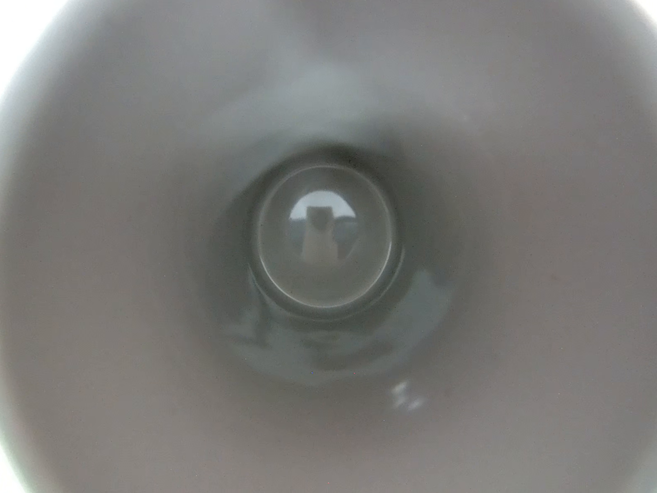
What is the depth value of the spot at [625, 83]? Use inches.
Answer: Roughly 1.7 in from the viewpoint.
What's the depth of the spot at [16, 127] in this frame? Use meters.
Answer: Roughly 0.043 m from the viewpoint.
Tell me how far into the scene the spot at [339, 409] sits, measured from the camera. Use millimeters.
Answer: Estimated at 79 mm.
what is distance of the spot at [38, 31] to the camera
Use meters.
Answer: The depth is 0.041 m.
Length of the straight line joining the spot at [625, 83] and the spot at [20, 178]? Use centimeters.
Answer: approx 10.0 cm
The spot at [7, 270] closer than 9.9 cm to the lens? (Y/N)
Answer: Y
